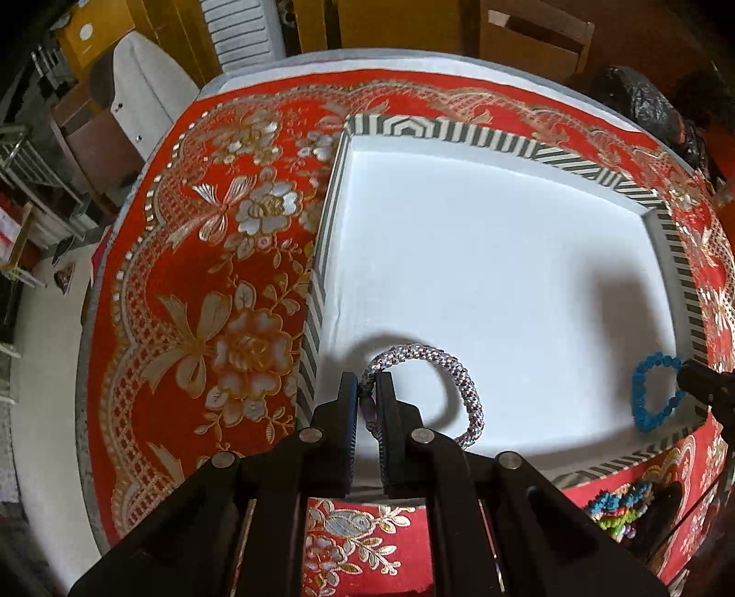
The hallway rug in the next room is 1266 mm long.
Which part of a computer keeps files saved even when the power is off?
The storage drive

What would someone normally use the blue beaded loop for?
It is normally worn around the wrist as jewellery.

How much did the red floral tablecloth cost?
The photo can't tell me that

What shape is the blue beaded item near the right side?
A ring or loop

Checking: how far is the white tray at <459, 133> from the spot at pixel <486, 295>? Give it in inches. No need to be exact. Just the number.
5

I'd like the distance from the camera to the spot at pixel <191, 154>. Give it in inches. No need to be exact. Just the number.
8

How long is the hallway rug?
1266 mm

